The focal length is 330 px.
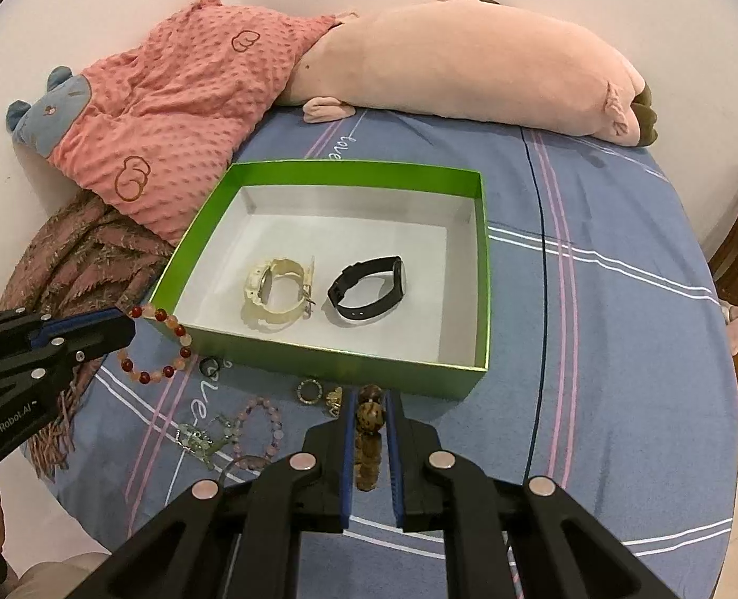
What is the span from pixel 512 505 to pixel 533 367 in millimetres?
224

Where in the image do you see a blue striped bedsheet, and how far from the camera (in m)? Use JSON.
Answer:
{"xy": [615, 299], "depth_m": 0.283}

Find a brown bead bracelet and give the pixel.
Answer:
(369, 431)

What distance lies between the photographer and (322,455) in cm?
8.3

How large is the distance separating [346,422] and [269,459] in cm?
17.9

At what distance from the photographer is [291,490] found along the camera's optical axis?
0.215 feet

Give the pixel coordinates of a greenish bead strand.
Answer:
(200,438)

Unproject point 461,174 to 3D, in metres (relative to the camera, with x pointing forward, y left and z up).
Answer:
(0.293, -0.090, 0.123)

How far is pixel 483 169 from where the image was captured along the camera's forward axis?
0.400 m

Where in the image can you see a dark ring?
(210,366)

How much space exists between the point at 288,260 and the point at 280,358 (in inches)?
4.25

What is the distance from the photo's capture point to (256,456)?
0.770 ft

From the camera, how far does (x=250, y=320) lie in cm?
30.1

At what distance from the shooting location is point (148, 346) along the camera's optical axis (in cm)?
29.4

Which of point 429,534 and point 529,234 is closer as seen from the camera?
point 429,534

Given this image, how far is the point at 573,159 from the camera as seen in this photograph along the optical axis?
0.419 metres

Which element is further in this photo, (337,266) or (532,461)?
(337,266)

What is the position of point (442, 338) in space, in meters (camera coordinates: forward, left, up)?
(0.277, -0.064, -0.033)

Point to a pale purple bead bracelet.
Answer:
[261,431]

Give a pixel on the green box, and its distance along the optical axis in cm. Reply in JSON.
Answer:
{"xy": [483, 267], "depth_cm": 24.2}

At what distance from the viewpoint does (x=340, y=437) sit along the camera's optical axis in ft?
0.294

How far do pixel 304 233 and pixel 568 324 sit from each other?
0.294m

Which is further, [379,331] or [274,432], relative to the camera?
[379,331]
